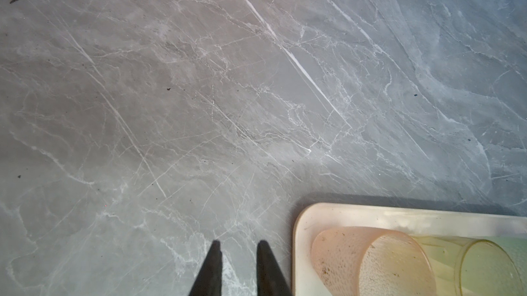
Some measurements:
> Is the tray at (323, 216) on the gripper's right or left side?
right
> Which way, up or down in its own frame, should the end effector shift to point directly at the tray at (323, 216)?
down
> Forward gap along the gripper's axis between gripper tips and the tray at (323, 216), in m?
about 0.114 m
